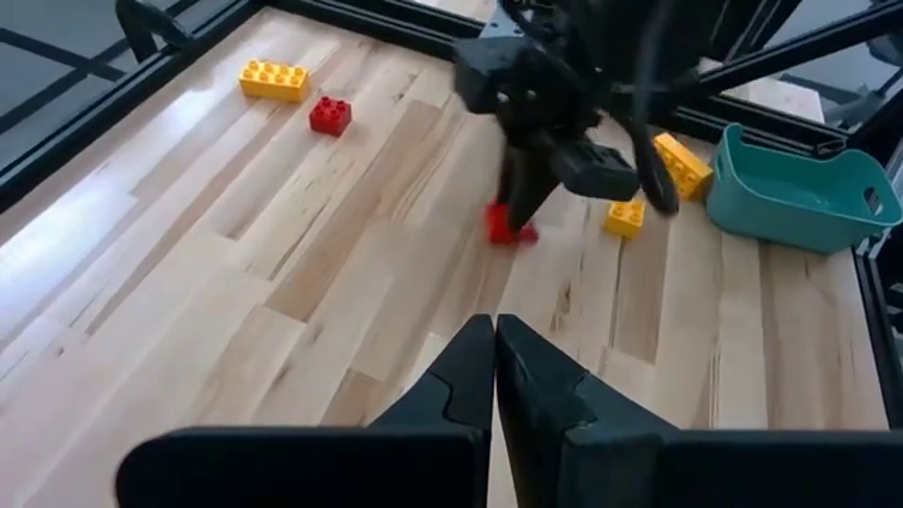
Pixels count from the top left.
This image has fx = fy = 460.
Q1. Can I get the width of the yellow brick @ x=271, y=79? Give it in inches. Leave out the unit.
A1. 1.4

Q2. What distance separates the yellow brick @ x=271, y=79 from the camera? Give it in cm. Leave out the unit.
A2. 47.4

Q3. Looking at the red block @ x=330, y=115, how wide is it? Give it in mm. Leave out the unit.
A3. 39

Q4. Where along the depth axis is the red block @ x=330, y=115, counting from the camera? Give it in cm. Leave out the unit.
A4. 45.2

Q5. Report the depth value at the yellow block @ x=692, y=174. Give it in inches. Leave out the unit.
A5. 17.9

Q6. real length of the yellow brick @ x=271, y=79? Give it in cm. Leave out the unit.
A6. 7.0

